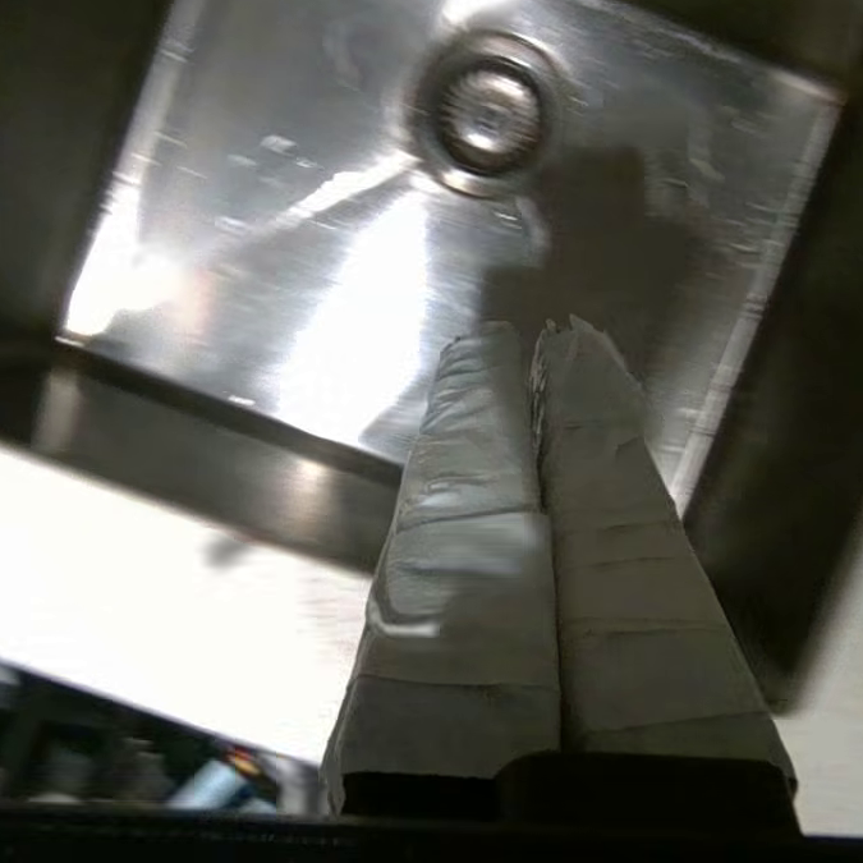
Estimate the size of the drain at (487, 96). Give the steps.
Physical size ≈ 11.6 cm
Opposite edges: (471, 193), (498, 35)
Size in the image = √((498 − 471)² + (193 − 35)²) = 160 px
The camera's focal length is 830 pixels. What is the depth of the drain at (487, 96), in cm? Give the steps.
Depth = focal length × physical size / size in the image = 830 × 11.6 / 160 = 60.2 cm
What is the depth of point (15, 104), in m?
0.445
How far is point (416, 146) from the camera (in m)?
0.605
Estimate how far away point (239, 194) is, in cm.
60.6
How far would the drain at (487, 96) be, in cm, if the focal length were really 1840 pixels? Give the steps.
Depth = focal length × physical size / size in the image = 1840 × 11.6 / 160 = 133.4 cm
